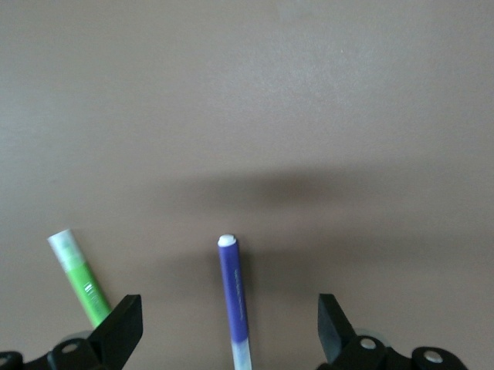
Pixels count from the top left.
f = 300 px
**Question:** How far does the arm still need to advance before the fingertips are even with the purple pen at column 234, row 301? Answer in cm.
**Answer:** Close to 8.8 cm.

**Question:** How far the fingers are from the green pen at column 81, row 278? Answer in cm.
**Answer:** Roughly 17.9 cm.

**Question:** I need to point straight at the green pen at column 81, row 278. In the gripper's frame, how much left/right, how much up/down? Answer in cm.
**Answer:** It's 14.3 cm to the left and 2.9 cm down in the gripper's frame.

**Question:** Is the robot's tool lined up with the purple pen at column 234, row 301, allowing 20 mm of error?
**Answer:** No.

